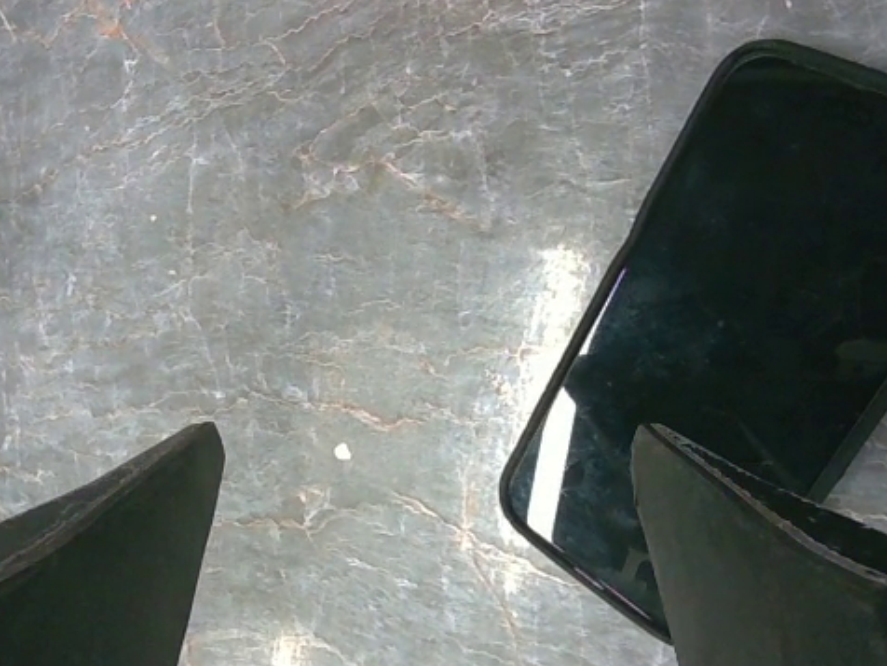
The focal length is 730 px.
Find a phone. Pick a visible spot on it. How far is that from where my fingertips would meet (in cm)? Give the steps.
Where the fingertips would meet: at (425, 443), depth ≈ 14.9 cm
Phone: at (830, 208), depth ≈ 17.2 cm
Ahead = object depth - fingertip depth = 17.2 - 14.9 = 2.3 cm
Right of the fingertips ≈ 9.6 cm
Down from the fingertips ≈ -5.2 cm
Distance = √(ahead² + right² + down²) = √(2.3² + 9.6² + (-5.2)²) = 11.2 cm
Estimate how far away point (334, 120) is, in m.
0.260
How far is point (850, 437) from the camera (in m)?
0.172
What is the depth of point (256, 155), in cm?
28.0
